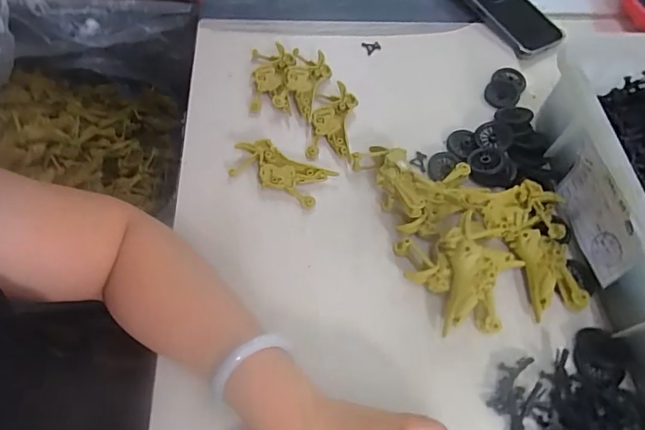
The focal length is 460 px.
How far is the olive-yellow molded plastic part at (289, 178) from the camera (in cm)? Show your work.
Edges: (237, 143), (324, 180)
True size: about 9.6 cm
Apparent size = sqrt((324 - 237)^2 + (180 - 143)^2) = 95 px
Distance = focal length * true size / apparent size = 460 * 9.6 / 95 = 46.5 cm
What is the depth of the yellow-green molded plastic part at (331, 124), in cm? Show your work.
Edges: (339, 80), (353, 167)
True size: about 9.6 cm
Apparent size = sqrt((353 - 339)^2 + (167 - 80)^2) = 88 px
Distance = focal length * true size / apparent size = 460 * 9.6 / 88 = 50.2 cm
